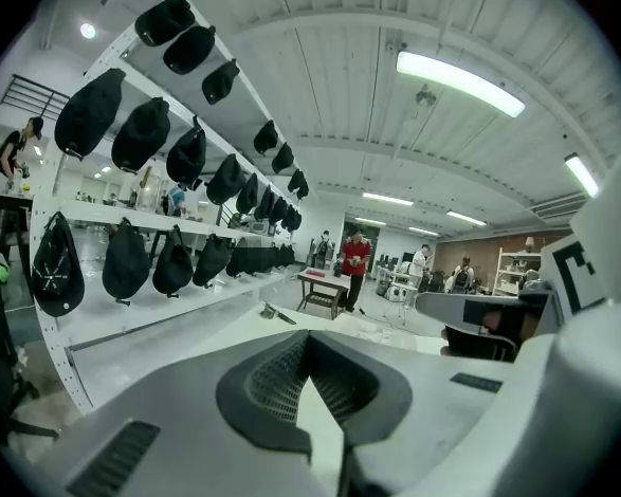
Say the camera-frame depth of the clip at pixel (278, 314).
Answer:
About 0.54 m from the camera.
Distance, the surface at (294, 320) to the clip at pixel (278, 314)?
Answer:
The distance is about 0.06 m.
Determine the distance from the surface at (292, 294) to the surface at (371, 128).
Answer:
Looks like 3.17 m.
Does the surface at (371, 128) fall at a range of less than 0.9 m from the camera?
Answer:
No.
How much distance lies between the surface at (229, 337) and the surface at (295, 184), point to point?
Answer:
About 1.56 m apart.
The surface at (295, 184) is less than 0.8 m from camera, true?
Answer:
No.
